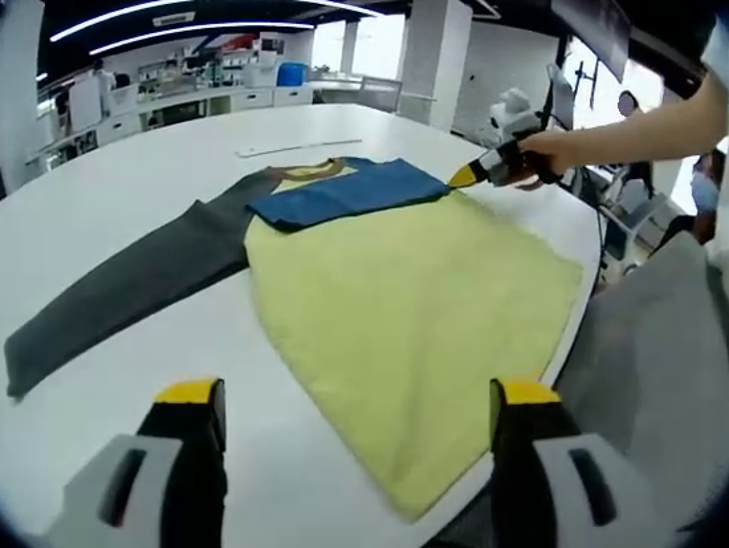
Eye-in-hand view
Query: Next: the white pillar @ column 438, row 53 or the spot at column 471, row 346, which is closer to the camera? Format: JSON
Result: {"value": "spot at column 471, row 346"}
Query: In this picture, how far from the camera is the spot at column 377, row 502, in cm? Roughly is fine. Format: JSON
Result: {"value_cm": 12}
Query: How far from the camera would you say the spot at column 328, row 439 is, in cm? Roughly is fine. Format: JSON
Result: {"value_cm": 15}
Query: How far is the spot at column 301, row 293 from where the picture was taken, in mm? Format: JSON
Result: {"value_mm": 228}
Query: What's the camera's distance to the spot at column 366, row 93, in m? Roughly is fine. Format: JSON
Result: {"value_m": 2.49}
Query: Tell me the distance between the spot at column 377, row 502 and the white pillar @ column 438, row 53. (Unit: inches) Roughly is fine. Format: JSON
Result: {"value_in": 190}
